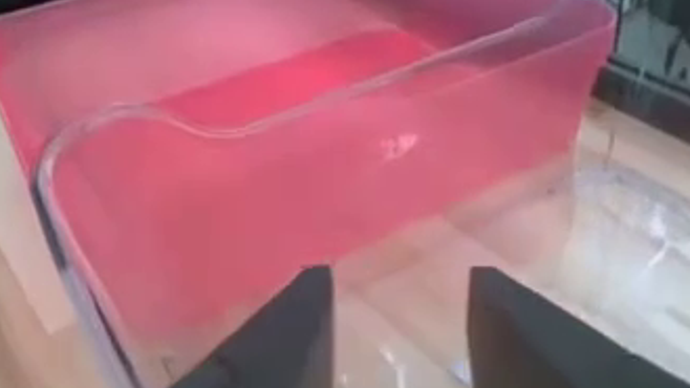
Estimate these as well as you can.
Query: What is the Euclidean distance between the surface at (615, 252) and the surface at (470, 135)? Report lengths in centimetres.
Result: 7.6
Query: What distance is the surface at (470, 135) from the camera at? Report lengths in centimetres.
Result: 28.1
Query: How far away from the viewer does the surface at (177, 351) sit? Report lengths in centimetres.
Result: 25.0
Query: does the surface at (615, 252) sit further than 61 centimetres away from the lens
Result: No.
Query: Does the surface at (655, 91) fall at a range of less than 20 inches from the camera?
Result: Yes.
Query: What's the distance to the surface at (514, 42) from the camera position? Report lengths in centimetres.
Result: 26.6
